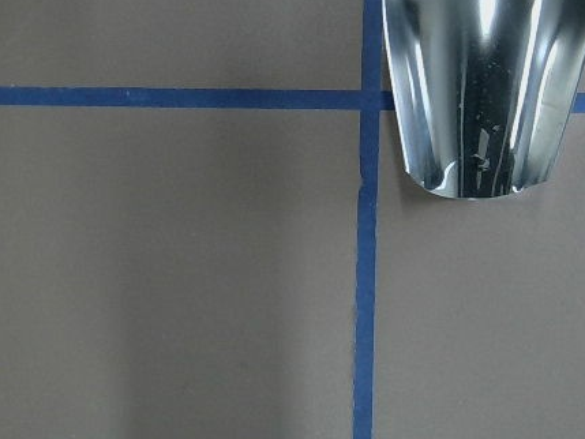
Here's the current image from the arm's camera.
Relative to the metal scoop at pixel x=491, y=38, the point at x=229, y=127 is further back by 4.6 cm.
The distance of the metal scoop at pixel x=491, y=38 from the point at x=190, y=49 is about 15.1 cm.
Going straight from the point at x=319, y=120 to the point at x=314, y=236 covers 6.0 cm.
